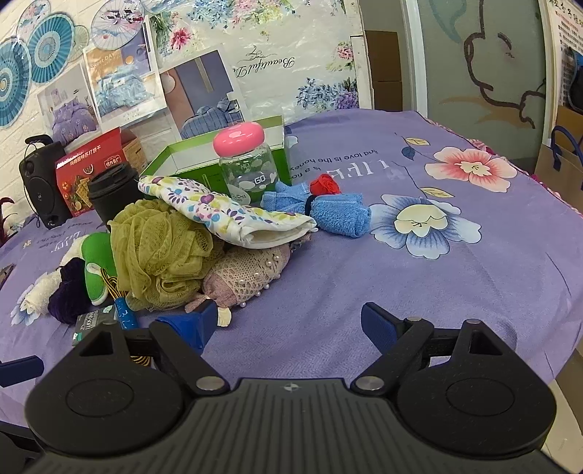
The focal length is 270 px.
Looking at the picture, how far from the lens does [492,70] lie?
590 millimetres

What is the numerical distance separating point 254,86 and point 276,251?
508mm

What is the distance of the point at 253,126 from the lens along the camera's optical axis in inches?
12.11

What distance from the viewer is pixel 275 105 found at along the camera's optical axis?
615 millimetres

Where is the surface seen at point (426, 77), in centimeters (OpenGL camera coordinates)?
(37.3, 44.4, -59.3)

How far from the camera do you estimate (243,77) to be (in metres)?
0.56

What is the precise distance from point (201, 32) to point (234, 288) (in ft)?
2.00

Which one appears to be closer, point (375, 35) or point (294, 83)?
point (294, 83)

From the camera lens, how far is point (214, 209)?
0.652 ft

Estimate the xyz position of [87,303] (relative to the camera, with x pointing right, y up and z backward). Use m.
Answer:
(-0.246, -0.079, -0.253)

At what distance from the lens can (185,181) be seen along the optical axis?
23.0 centimetres

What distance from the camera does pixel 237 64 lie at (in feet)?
1.78

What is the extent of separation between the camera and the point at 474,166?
1.202 feet

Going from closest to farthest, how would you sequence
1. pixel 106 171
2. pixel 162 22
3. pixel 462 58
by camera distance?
pixel 106 171
pixel 162 22
pixel 462 58

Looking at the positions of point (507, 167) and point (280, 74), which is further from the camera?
point (280, 74)

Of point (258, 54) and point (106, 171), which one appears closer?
point (106, 171)

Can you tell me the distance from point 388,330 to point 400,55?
1763 mm

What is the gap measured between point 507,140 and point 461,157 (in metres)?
0.66

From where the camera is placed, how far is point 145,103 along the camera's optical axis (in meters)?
0.54

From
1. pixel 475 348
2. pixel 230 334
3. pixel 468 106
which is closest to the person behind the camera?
pixel 475 348

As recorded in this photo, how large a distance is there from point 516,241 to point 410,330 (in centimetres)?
24.6

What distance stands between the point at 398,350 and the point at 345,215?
215mm

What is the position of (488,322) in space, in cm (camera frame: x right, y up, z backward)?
(15.1, -6.5, -16.2)
